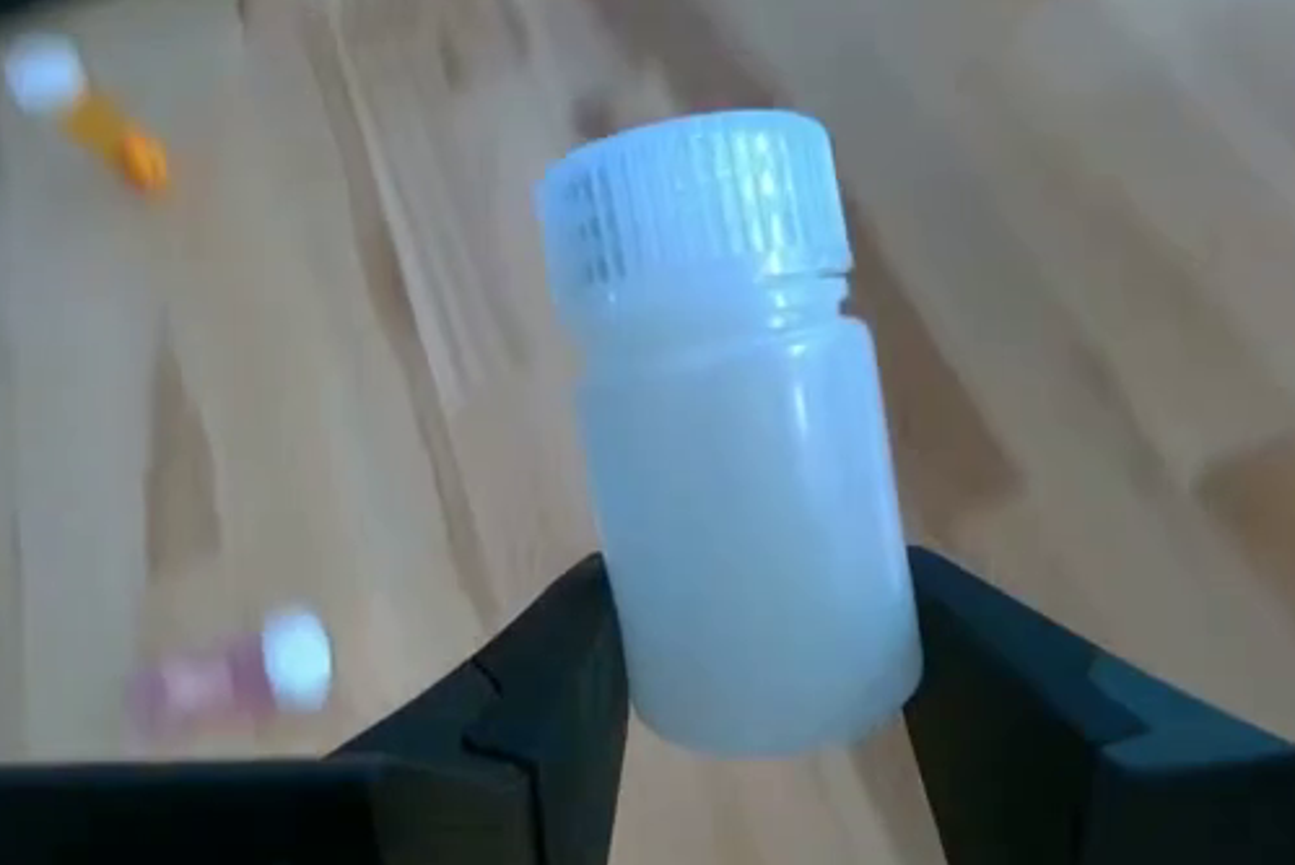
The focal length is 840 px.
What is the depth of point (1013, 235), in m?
0.302
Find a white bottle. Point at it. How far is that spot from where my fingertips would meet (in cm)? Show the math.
Where the fingertips would meet: at (767, 584), depth ≈ 10.9 cm
White bottle: at (735, 440), depth ≈ 8.2 cm
Forward = object depth - fingertip depth = 8.2 - 10.9 = -2.7 cm
Right of the fingertips ≈ -0.6 cm
Down from the fingertips ≈ -1.9 cm
Total distance = √(forward² + right² + down²) = √((-2.7)² + (-0.6)² + (-1.9)²) = 3.4 cm
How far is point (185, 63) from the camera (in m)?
0.414
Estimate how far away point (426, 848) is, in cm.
4.2
